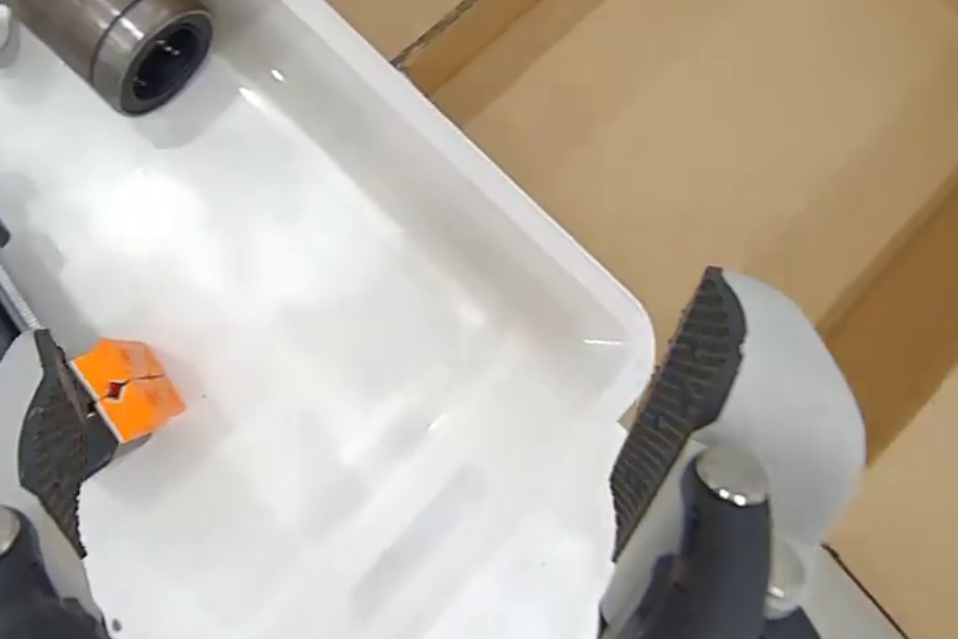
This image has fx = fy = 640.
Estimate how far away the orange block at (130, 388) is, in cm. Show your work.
Real size ≈ 3.5 cm
Endpoints: (102, 339), (155, 431)
Size in pixels = √((155 − 102)² + (431 − 339)²) = 106 px
Distance = focal length × real size ÷ size in pixels = 640 × 3.5 ÷ 106 = 21.1 cm
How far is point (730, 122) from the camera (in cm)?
28.3
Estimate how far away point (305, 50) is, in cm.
19.7
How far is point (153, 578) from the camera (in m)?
0.257
